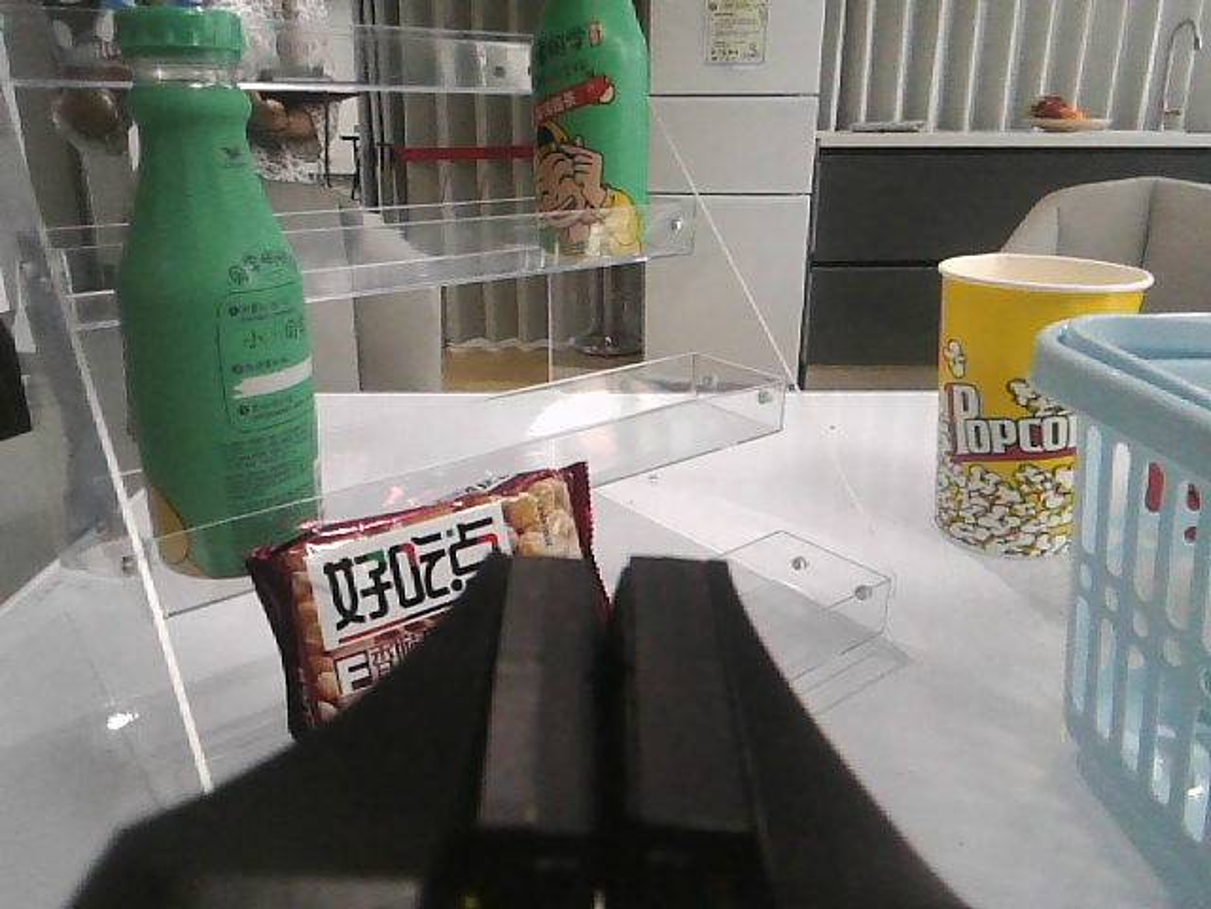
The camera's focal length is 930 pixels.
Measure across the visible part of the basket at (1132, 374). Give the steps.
True size ≈ 20.4 cm
Edges: (1121, 317), (1121, 819)
Size in the image = 819 - 317 = 502 px
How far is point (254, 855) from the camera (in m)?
0.06
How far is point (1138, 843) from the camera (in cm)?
36.1
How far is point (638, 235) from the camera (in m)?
0.53
